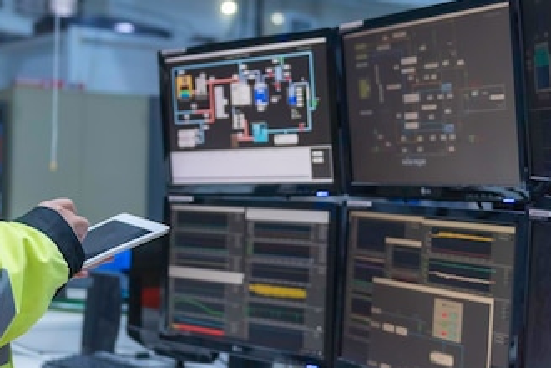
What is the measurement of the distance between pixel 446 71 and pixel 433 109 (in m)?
0.07

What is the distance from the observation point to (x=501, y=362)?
1433mm

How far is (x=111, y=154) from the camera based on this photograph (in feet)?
14.7

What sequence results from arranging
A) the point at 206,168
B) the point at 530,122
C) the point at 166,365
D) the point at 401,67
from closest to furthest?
the point at 530,122, the point at 401,67, the point at 206,168, the point at 166,365

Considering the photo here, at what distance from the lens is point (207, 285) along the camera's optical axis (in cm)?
202

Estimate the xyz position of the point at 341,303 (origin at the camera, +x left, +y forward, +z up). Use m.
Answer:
(-0.13, 1.79, -0.24)

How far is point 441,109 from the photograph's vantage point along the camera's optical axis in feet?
5.22

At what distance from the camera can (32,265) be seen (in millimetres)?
1109

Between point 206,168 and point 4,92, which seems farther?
point 4,92

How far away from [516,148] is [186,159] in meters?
0.88

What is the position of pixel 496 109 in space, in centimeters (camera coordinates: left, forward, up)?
(-36, 147, 12)

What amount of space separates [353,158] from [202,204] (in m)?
0.40

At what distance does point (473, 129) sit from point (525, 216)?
0.66ft

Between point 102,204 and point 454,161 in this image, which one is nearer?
point 454,161

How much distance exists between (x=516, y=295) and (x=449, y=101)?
0.36 metres

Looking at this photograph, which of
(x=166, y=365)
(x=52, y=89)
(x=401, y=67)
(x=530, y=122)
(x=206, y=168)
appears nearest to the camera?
(x=530, y=122)

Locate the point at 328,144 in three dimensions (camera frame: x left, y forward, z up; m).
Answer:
(-0.11, 1.85, 0.08)

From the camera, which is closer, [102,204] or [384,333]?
[384,333]

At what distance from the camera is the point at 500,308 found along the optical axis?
1.44 meters

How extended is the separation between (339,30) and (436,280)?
1.75 ft

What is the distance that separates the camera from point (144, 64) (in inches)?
269

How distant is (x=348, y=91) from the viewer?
179 cm

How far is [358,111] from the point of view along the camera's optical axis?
5.83ft
